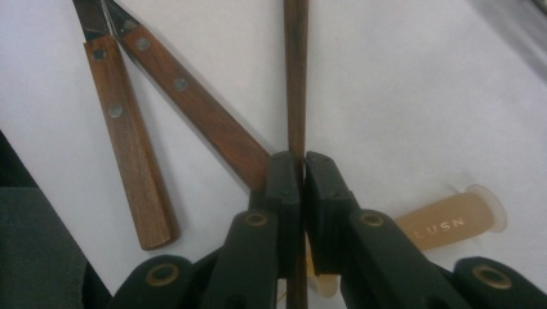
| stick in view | yes |
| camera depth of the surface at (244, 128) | 12.3 centimeters |
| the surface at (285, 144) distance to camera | 12.9 centimeters |
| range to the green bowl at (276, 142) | green bowl not found |
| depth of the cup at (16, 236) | not in frame |
